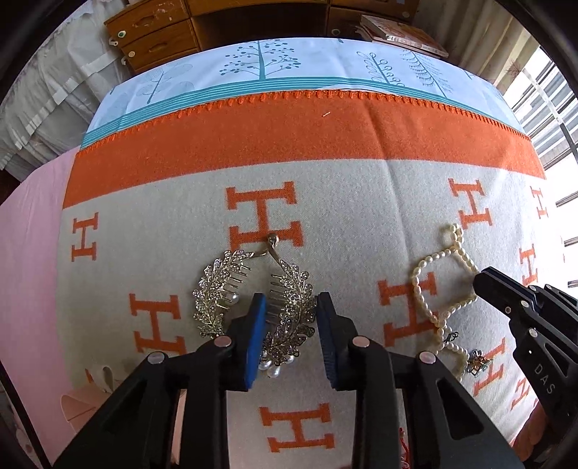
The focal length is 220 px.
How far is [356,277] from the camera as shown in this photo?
13.0 centimetres

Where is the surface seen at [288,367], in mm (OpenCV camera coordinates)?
(0, 74, 121)

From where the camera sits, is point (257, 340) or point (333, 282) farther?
point (333, 282)

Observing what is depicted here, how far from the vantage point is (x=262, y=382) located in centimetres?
11.9

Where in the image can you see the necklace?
[429,260]

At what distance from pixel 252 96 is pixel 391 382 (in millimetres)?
209

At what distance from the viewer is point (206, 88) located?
6.57 inches

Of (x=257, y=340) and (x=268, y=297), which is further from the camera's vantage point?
(x=268, y=297)

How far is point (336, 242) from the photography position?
0.441 ft

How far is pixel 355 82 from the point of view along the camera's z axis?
164 millimetres

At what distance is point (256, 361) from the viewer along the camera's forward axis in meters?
0.078

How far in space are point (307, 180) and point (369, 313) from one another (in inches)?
3.69

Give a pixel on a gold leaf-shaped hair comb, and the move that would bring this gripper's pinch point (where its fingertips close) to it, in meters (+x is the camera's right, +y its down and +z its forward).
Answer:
(216, 288), offset (-0.044, -0.008, 0.000)

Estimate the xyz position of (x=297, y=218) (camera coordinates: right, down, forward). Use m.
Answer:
(0.006, -0.016, 0.138)

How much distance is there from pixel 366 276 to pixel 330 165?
0.078 metres

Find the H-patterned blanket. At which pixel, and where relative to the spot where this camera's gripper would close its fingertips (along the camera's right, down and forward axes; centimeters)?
(361, 201), offset (4.9, -6.3, 0.8)

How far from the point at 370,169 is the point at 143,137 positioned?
0.647 ft

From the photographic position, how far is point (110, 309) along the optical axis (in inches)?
5.05

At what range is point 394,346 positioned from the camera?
0.120 meters

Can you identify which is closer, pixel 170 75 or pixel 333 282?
pixel 333 282
